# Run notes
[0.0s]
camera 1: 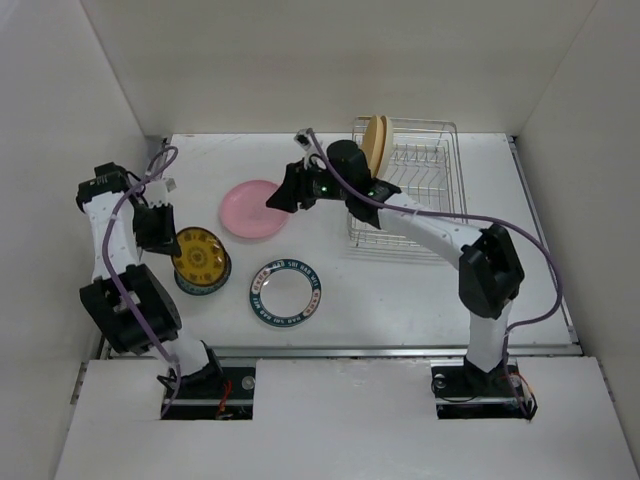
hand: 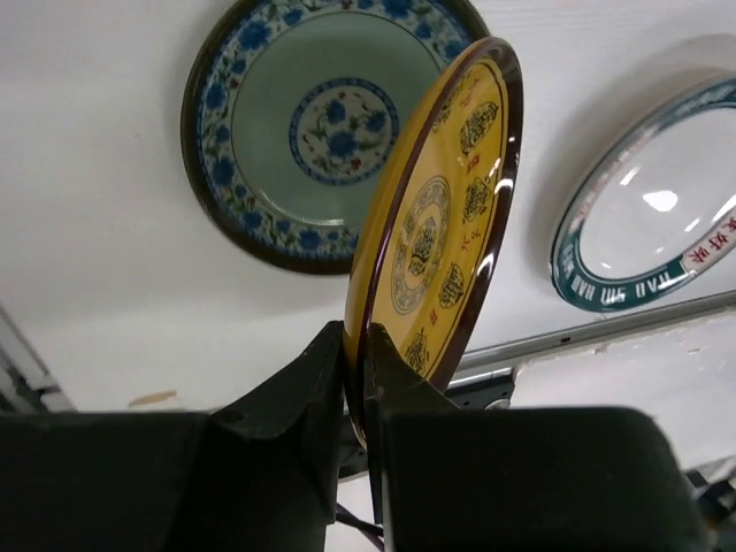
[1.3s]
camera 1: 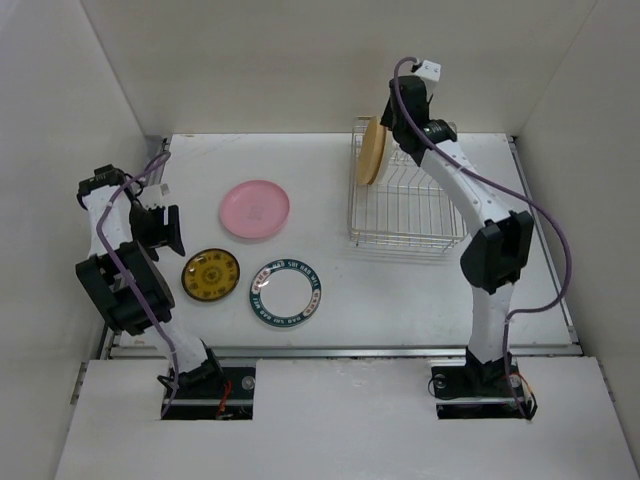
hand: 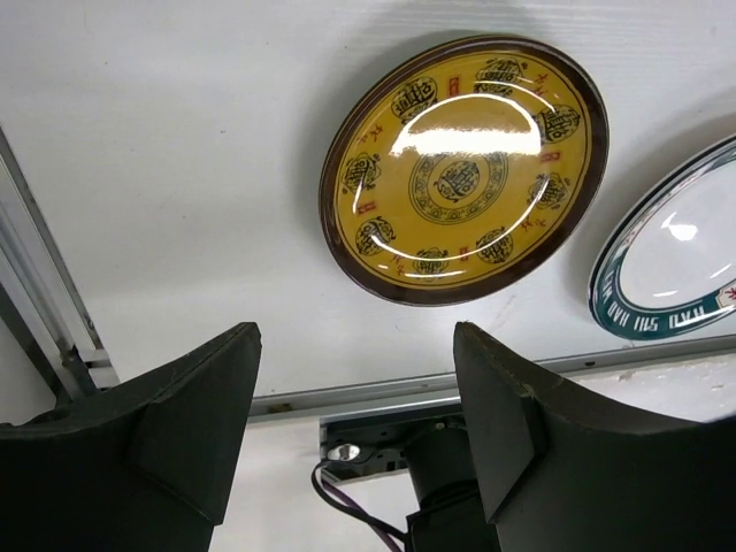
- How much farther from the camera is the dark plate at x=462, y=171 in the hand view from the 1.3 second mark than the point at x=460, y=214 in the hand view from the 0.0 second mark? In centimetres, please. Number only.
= 3.6
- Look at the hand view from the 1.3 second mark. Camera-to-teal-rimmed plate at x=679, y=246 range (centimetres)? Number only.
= 31.0
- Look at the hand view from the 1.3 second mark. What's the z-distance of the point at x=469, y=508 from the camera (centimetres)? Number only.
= 32.4
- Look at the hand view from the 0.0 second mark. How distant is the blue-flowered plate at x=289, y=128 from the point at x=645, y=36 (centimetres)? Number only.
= 19.0
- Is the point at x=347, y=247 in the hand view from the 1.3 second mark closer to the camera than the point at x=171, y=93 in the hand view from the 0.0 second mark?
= no
